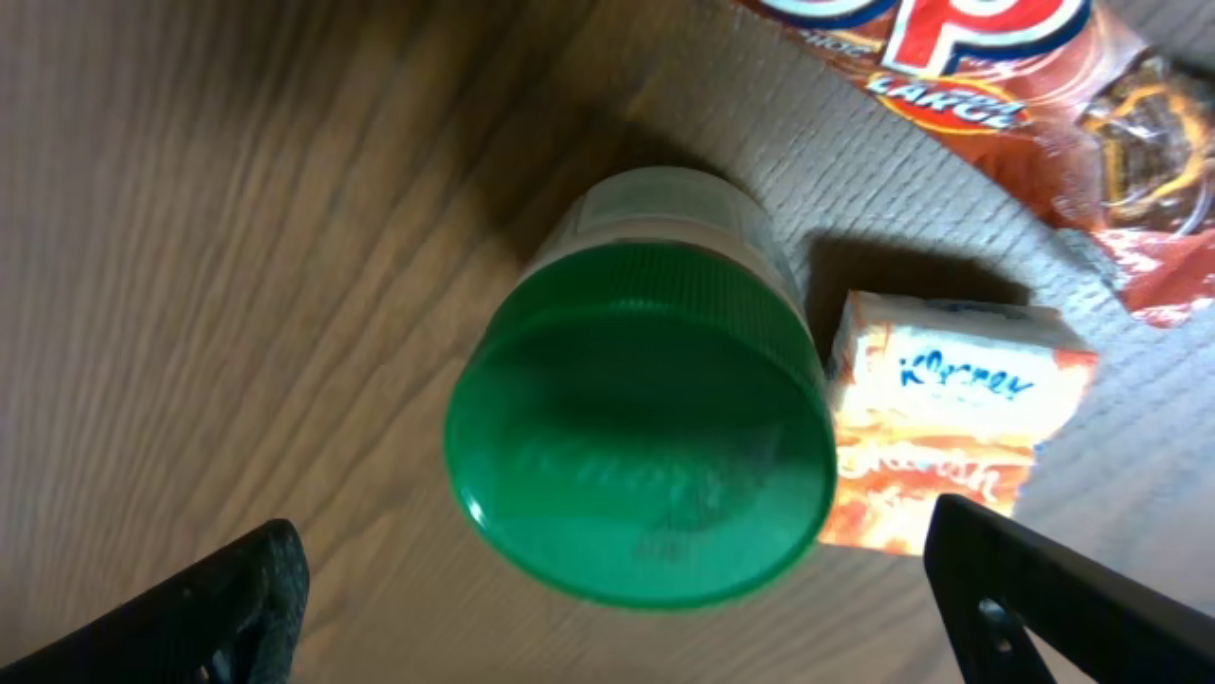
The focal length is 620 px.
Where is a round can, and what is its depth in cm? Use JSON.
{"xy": [638, 445], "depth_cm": 9.8}
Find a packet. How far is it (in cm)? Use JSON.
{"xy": [1028, 78], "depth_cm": 11.4}
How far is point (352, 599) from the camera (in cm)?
26.9
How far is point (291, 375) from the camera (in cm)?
21.4
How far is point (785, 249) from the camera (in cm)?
16.5
